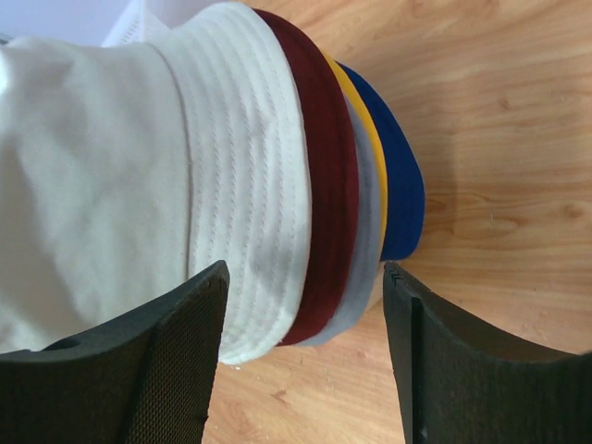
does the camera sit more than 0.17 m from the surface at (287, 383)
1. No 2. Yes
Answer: 2
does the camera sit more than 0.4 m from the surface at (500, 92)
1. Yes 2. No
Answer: 2
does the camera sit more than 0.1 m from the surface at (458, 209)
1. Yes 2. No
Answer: 1
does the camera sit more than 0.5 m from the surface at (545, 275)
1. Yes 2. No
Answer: 2
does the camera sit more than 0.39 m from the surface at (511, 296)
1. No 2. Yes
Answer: 1
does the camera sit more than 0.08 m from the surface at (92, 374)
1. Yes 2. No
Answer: 2
